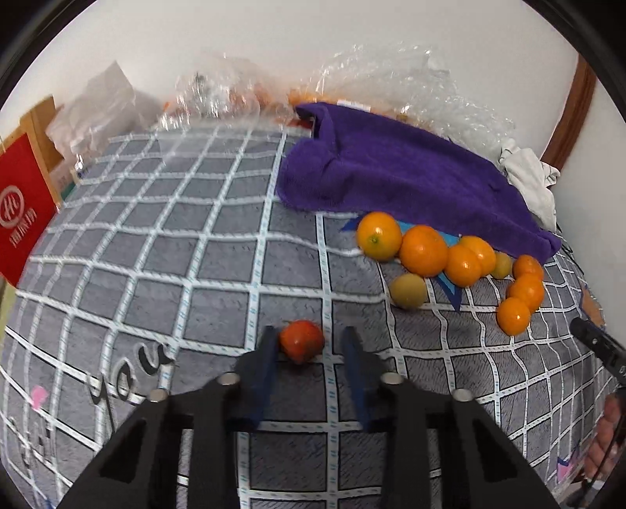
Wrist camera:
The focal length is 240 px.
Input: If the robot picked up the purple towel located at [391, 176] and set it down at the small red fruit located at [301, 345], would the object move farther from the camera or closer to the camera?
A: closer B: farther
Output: A
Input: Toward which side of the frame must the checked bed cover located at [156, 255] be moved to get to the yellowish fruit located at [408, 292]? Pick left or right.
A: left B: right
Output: B
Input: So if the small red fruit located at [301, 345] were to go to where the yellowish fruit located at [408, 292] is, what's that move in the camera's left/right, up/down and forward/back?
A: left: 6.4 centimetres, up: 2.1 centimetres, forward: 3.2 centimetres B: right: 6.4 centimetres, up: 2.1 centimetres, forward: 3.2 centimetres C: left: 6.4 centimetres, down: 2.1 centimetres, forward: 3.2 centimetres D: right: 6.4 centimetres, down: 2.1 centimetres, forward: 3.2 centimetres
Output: B
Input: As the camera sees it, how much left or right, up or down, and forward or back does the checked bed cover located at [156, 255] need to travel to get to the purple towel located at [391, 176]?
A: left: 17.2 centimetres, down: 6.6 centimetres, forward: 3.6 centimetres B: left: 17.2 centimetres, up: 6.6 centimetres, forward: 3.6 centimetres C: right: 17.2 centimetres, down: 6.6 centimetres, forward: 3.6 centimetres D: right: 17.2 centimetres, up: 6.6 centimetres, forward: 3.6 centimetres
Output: D
